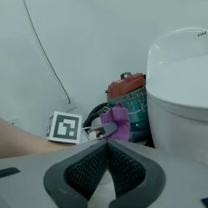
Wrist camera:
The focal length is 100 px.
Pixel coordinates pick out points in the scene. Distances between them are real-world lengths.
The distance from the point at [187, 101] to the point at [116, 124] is 22.3 centimetres.
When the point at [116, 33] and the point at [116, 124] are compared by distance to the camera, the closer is the point at [116, 124].
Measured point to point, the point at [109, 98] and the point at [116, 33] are 65.6 centimetres apart.
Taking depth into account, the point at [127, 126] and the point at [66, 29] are 79.8 centimetres apart.
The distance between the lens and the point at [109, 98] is 66.3 centimetres.
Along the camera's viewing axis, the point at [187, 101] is 11.7 centimetres out.
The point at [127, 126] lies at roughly 32.2 centimetres from the camera.
